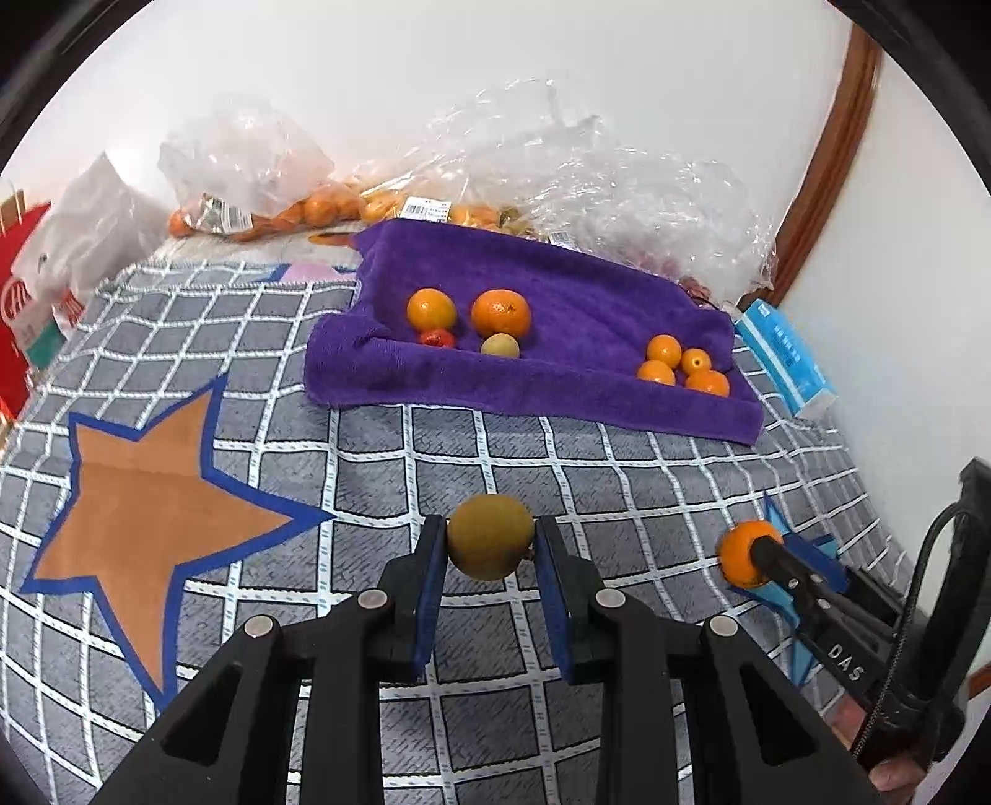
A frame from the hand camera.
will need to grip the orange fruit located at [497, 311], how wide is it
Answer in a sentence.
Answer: Width-wise, the orange fruit located at [497, 311] comes in at 4 centimeters.
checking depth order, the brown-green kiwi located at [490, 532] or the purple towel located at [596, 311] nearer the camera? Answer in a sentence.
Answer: Of the brown-green kiwi located at [490, 532] and the purple towel located at [596, 311], the camera is closer to the brown-green kiwi.
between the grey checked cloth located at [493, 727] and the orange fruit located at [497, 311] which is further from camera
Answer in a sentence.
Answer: For the grey checked cloth located at [493, 727] versus the orange fruit located at [497, 311], the deeper object is the orange fruit.
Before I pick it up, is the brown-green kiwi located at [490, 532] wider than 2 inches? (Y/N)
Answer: N.
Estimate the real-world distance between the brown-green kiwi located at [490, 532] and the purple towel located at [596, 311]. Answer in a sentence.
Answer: The vector from the brown-green kiwi located at [490, 532] to the purple towel located at [596, 311] has a length of 30 centimeters.
